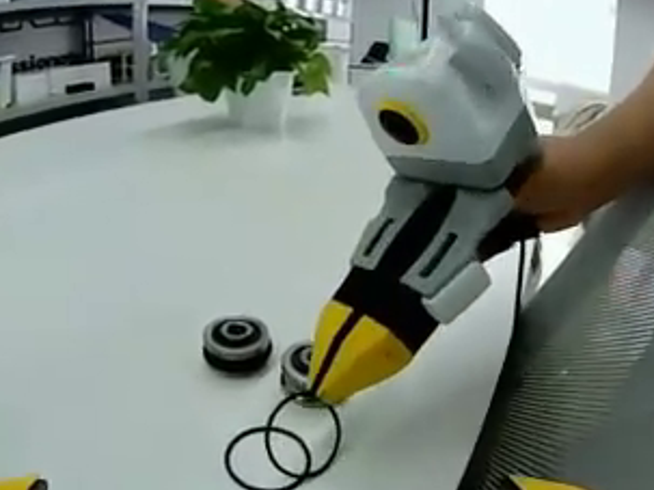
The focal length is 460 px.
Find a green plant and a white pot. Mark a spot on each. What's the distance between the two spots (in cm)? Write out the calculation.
Green plant: pixel (232, 48), depth ≈ 83.1 cm
White pot: pixel (262, 109), depth ≈ 92.3 cm
Gap in the image plane ≈ 11.7 cm
Depth gap = 92.3 - 83.1 = 9.2 cm
Total distance = √(gap in the image plane² + depth gap²) = √(11.7² + 9.2²) = 14.9 cm
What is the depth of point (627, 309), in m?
0.215
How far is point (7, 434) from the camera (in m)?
0.215
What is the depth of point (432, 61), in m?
0.183
